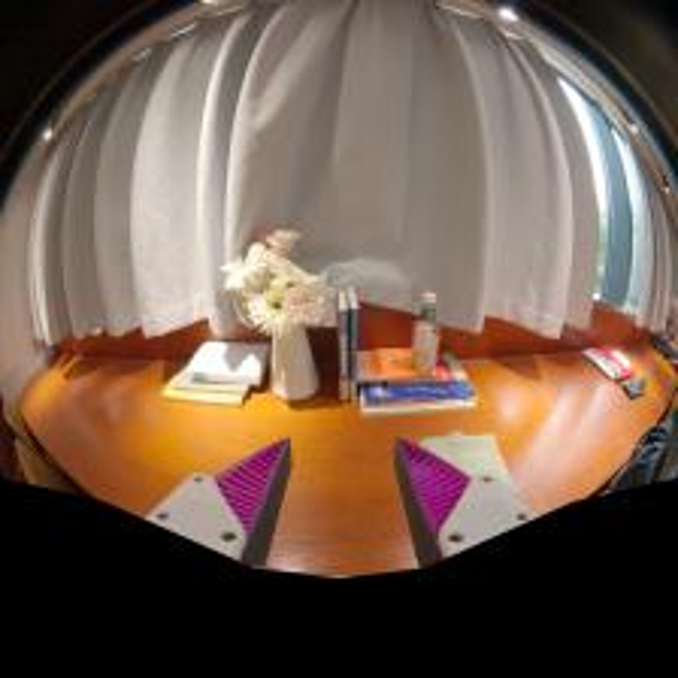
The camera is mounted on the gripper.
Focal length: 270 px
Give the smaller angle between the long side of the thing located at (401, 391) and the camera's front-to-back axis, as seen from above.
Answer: Roughly 87 degrees
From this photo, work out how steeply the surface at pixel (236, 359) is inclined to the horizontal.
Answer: Roughly 8 degrees
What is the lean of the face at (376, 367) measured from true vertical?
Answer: Roughly 88 degrees
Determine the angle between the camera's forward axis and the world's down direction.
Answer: Roughly 64 degrees
